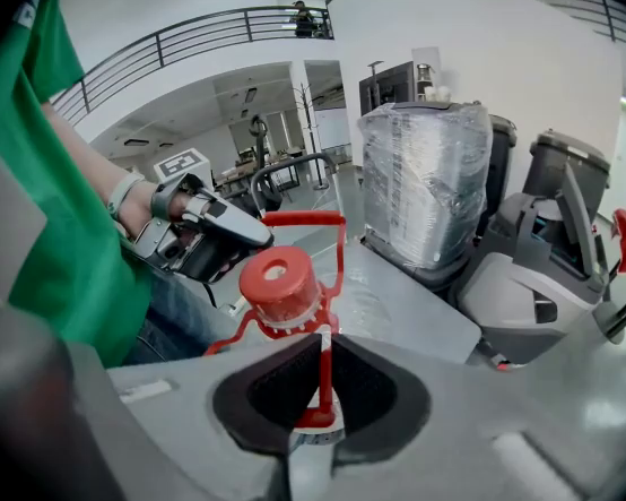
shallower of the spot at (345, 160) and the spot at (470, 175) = The spot at (470, 175).
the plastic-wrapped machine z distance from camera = 26 in.
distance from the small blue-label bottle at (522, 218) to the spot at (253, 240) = Not found.
